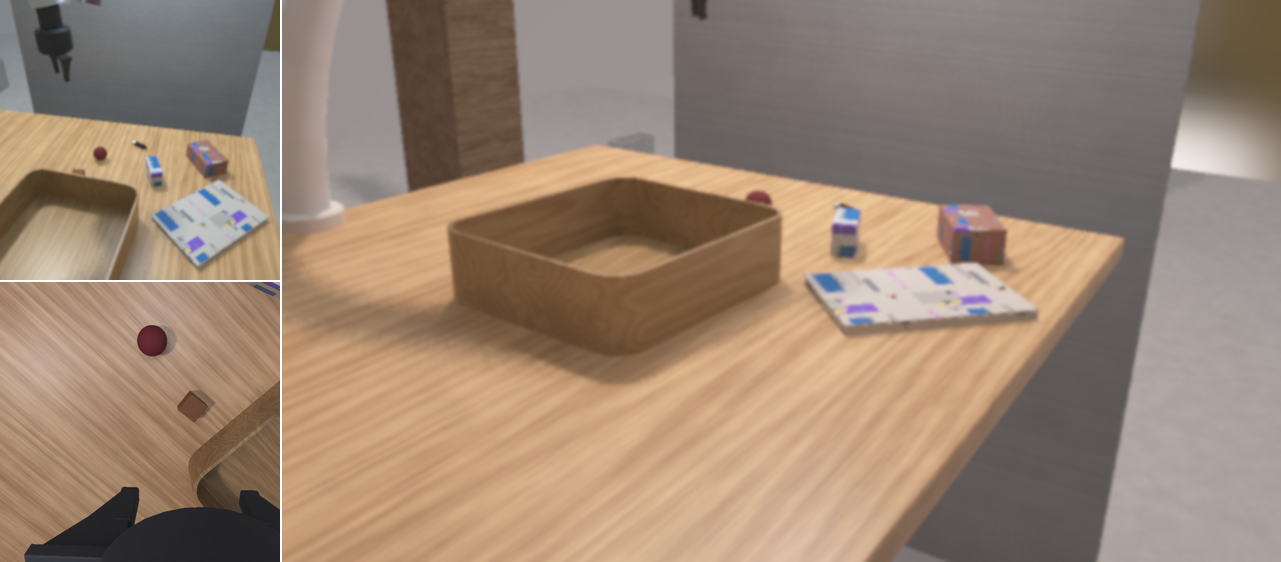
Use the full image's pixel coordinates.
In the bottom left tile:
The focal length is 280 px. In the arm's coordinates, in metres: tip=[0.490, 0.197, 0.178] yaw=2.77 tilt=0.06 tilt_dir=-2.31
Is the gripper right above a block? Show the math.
Block: pixel (192, 406)
Where the gripper would land: (174, 402)
Gap right in the picture ≈ 0.023 m
Gap up in the picture ≈ 0.001 m
Picture right, in the arm's axes = (cos(yaw), sin(yaw)) = (cos(2.77), sin(2.77)) = (-0.932, 0.363)
Picture up, in the arm's axes = (-sin(yaw), cos(yaw)) = (-0.363, -0.932)
Move = gap right · picture right + gap up · picture up = 0.023 · (-0.932, 0.363) + 0.001 · (-0.363, -0.932) = (-0.022, 0.007) m
Goal = tip + move = (0.490, 0.197) + (-0.022, 0.007) = (0.468, 0.204) m
Length of the move = √((-0.022)² + 0.007²) = 0.023 m
Lined up (within 0.02 m)? 0.023 ≥ 0.02, so no
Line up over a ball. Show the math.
Ball: pixel (151, 340)
Where the gripper would land: (174, 402)
Gap right in the picture ≈ -0.031 m
Gap up in the picture ≈ 0.086 m
Picture right, in the arm's axes = (cos(yaw), sin(yaw)) = (cos(2.77), sin(2.77)) = (-0.932, 0.363)
Picture up, in the arm's axes = (-sin(yaw), cos(yaw)) = (-0.363, -0.932)
Move = gap right · picture right + gap up · picture up = -0.031 · (-0.932, 0.363) + 0.086 · (-0.363, -0.932) = (-0.002, -0.091) m
Goal = tip + move = (0.490, 0.197) + (-0.002, -0.091) = (0.488, 0.106) m
Length of the move = √((-0.002)² + (-0.091)²) = 0.091 m
Lined up before the move (within 0.02 m)? 0.091 ≥ 0.02, so no
